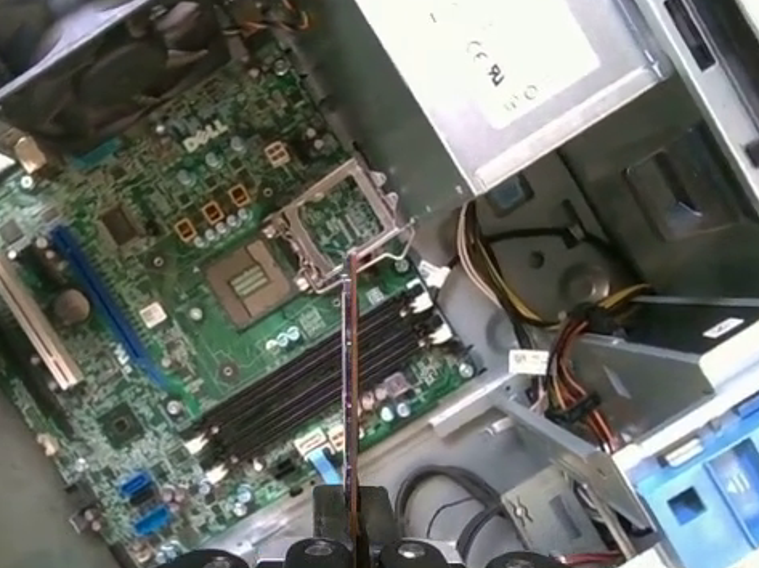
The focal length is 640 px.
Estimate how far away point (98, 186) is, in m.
0.36
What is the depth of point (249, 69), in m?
0.35
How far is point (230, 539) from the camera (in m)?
0.39
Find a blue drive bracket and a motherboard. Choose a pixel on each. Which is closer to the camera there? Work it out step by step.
Blue drive bracket: pixel (719, 504), depth ≈ 22.0 cm
Motherboard: pixel (142, 291), depth ≈ 36.8 cm
Depths: 22.0 < 36.8
Answer: blue drive bracket
